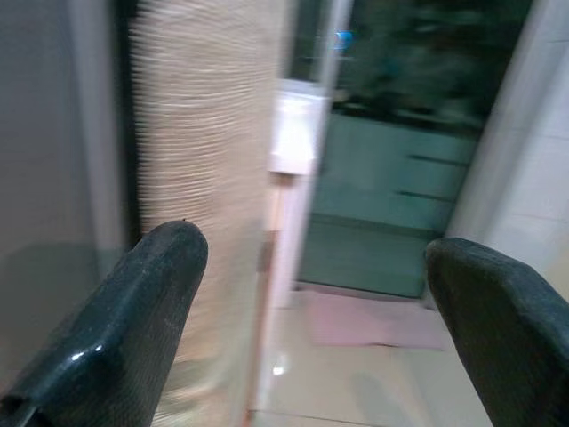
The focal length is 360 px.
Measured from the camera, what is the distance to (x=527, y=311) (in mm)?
63

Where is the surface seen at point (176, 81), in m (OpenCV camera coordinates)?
(-0.035, -0.042, 0.114)

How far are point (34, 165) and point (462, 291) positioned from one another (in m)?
0.133

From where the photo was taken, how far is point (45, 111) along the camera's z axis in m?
0.111

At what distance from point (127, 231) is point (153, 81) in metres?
0.053

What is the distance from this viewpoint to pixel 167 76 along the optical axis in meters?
0.112

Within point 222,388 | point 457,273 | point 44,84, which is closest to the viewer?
point 457,273

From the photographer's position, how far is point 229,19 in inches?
4.97

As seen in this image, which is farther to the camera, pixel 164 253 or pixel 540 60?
pixel 540 60

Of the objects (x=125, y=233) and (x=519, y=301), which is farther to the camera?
(x=125, y=233)

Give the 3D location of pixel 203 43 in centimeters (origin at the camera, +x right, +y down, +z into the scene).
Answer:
(-2.7, -5.6, 11.6)

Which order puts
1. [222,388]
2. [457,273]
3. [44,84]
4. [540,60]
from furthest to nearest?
[540,60] > [222,388] > [44,84] > [457,273]

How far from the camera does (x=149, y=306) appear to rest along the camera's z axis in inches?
2.60

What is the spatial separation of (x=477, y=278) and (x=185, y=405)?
0.161 meters

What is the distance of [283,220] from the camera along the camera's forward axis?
731 mm

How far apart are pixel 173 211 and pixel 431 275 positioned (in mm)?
88

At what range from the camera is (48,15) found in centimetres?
10.0

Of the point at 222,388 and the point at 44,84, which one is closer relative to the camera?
the point at 44,84

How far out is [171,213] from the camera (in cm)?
13.0

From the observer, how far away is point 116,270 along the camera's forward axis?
0.235 feet

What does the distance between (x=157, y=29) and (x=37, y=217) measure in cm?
7.7

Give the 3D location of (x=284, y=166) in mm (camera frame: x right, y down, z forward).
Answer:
(-5, -91, 676)

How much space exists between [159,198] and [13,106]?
0.166 feet
